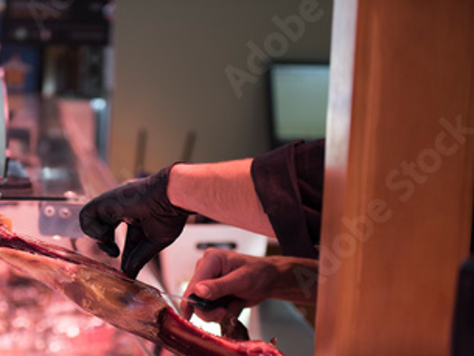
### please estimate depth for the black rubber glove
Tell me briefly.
It's 2.06 m away.

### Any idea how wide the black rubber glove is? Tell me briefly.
0.11 m

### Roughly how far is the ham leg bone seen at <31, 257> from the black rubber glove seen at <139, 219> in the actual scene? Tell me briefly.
0.36 m

